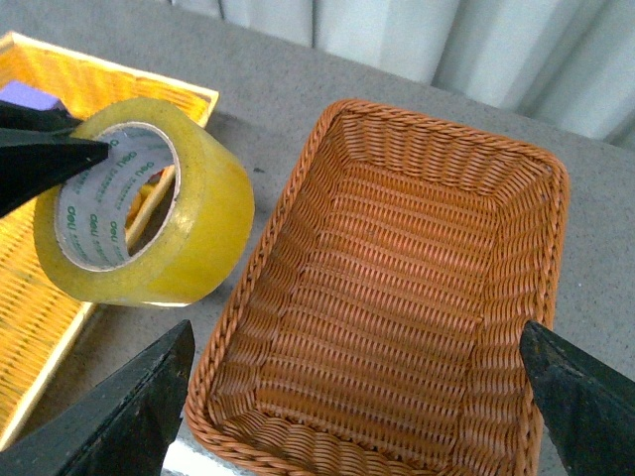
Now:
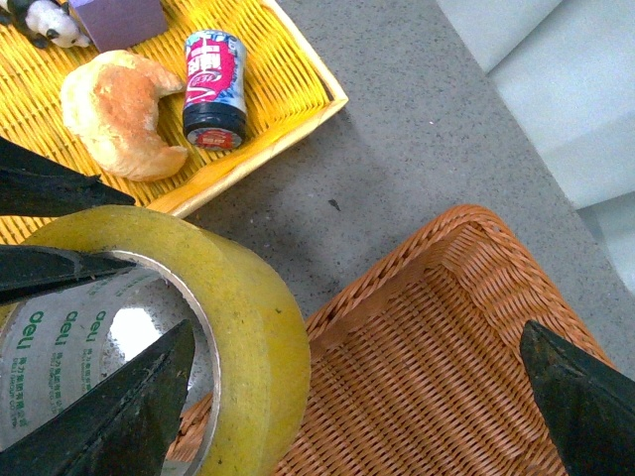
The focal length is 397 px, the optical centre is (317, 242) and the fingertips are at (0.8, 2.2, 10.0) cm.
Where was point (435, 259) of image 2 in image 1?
[345, 159]
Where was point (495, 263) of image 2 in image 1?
[381, 129]
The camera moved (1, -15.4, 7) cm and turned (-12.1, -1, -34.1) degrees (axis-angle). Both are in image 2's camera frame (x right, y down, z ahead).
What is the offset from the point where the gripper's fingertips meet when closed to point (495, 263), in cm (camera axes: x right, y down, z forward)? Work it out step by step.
Same point in image 1: (381, 129)
Lens distortion: small
Corrected for the turn = (381, 129) rotated by (12.1, 1, 34.1) degrees = (475, 100)
Shift in y = 100 - 263 = -163 px
Pixels from centre = 100 - 242 = -142 px
Depth = (focal length * move down - pixels from centre * move ahead) / shift = (397 * (-15.4) - (-142) * 7) / (-163) = (-6113.8 - (-994)) / (-163) = -5119.8 / (-163) = 31.4 cm
Right of the camera = (x - centre x) * depth / focal length = (495 - 317) * 31.4 / 397 = 14.1 cm
Down from the camera = (y - centre y) * depth / focal length = (263 - 242) * 31.4 / 397 = 1.7 cm
From the fingertips = (right, down, depth) - fingertips = (14.1, 1.7, 31.4) - (0.8, 2.2, 10.0) = (13.3, -0.5, 21.4) cm
Between the fingers? no
